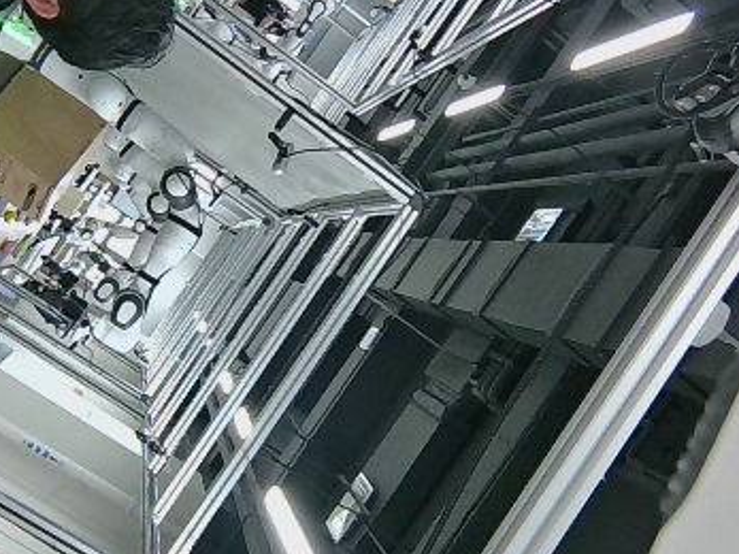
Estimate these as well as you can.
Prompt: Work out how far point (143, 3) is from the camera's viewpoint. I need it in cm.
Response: I'd say 117.3 centimeters.

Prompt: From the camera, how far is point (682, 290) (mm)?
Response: Somewhere near 758 millimeters.

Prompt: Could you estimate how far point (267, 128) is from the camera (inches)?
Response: Estimated at 105.7 inches.

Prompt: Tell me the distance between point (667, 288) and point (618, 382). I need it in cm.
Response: I get 9.0 centimeters.

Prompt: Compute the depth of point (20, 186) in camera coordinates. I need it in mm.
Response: 3265 millimeters, roughly.

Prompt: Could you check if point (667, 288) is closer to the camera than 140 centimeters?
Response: Yes

